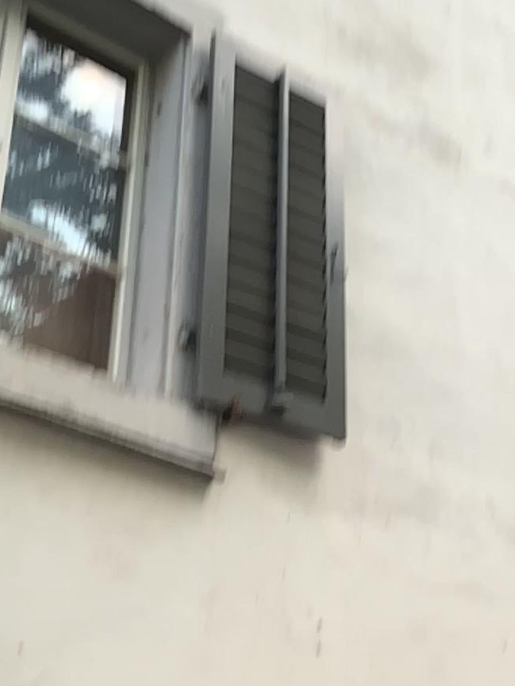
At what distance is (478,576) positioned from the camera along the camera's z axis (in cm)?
429

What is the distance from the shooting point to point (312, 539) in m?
3.87

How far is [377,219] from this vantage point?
464 centimetres

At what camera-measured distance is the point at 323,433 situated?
4.01m

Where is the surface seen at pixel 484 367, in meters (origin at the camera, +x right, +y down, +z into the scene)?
(0.86, 0.09, 4.78)

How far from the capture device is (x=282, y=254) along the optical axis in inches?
164

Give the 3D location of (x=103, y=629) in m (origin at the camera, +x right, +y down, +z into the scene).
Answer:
(-0.39, 0.73, 3.26)

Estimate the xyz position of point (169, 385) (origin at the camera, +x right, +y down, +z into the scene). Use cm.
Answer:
(-26, 12, 373)

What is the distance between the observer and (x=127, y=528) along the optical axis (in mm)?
3430

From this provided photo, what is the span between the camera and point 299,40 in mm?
4723

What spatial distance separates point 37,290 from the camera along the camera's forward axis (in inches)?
154

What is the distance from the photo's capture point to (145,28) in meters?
4.33
